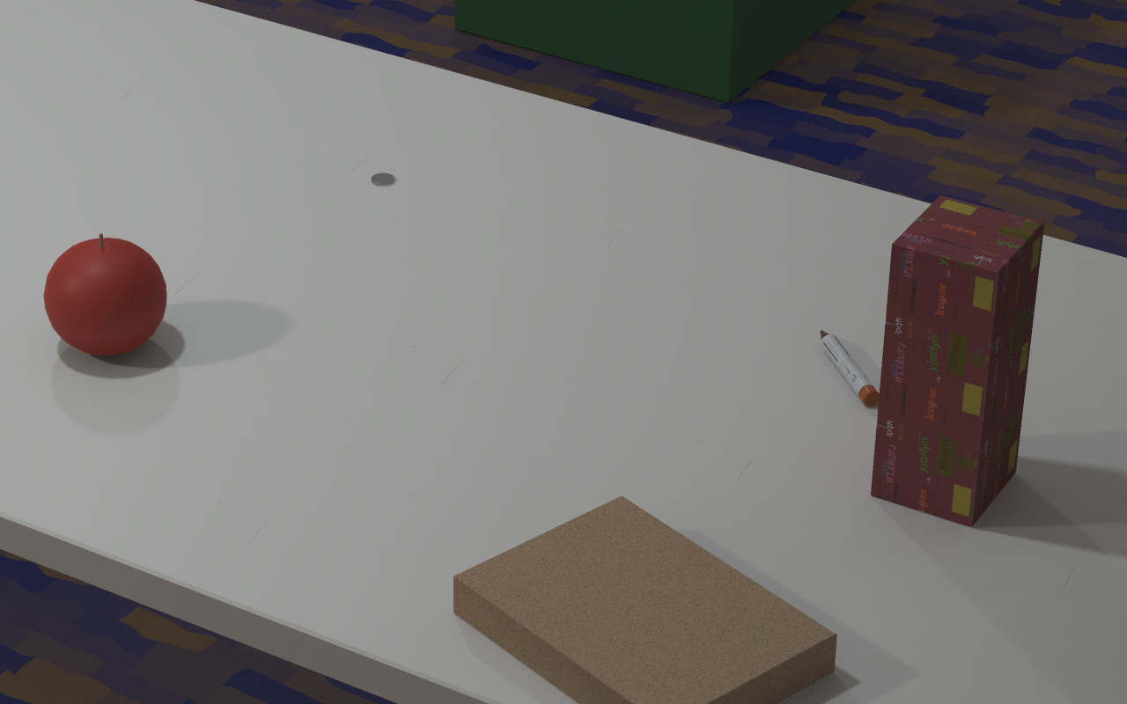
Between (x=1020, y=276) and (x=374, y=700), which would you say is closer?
(x=1020, y=276)

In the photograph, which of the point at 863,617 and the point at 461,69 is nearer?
the point at 863,617

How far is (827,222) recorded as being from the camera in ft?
7.21

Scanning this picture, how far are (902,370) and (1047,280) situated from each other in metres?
0.34

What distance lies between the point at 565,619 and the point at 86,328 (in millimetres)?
449

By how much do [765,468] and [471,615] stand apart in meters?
0.26

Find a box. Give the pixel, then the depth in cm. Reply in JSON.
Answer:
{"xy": [955, 358], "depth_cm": 180.1}

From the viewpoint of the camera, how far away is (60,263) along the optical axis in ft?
6.52

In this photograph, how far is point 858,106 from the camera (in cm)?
386.1

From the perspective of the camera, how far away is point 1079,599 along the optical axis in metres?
1.79

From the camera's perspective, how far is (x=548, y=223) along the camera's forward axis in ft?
7.18

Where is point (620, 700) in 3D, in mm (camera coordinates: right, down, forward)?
(32, 198, 1658)

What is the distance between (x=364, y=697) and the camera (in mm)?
2765

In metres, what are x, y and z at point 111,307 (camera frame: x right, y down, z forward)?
(-0.304, -0.030, 1.970)

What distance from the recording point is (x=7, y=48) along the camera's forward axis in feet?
7.98

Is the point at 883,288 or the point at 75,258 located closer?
the point at 75,258

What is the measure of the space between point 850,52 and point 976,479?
2.23 metres

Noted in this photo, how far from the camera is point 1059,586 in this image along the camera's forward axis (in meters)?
1.80
